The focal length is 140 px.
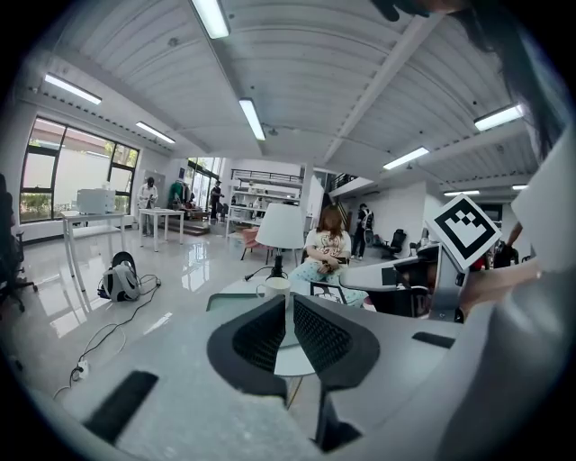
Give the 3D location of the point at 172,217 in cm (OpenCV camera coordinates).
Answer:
(-390.1, -39.5, 376.0)

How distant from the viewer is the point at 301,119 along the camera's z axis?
2.22 metres

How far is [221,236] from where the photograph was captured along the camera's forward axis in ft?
13.00

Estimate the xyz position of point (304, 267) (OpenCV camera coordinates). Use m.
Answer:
(0.141, 0.336, 1.147)

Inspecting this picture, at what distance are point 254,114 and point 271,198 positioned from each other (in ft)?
7.18

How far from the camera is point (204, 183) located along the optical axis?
527.7 centimetres

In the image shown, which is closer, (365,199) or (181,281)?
(181,281)

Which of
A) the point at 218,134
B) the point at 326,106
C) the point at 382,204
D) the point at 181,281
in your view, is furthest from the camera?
the point at 382,204

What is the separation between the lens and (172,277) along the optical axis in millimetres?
1408

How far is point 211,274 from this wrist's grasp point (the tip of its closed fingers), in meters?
2.10

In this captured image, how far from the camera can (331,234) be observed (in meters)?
1.33

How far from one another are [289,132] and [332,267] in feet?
9.94

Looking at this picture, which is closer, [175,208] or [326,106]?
[326,106]

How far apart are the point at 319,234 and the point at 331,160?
3.48 m

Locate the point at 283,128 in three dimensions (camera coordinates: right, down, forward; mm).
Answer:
(-89, -2058, 2400)

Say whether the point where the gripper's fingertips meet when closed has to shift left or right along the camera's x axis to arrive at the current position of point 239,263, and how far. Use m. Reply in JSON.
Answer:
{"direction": "left", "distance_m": 0.870}

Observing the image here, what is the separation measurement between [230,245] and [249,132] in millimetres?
2810

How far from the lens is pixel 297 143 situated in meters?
3.21

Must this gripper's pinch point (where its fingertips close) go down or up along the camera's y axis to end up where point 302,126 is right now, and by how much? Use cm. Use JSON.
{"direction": "up", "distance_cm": 221.7}

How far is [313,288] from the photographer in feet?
1.92

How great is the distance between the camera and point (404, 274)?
113 millimetres

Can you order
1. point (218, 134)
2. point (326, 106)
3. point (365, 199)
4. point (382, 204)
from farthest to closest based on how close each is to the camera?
1. point (365, 199)
2. point (382, 204)
3. point (218, 134)
4. point (326, 106)

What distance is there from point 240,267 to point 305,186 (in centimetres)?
292.0

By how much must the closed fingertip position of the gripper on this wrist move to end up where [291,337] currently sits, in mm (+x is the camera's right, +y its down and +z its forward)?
(0, 244, 206)

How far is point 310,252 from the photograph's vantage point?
4.261 ft

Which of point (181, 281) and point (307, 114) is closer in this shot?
point (181, 281)

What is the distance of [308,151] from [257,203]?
2057mm
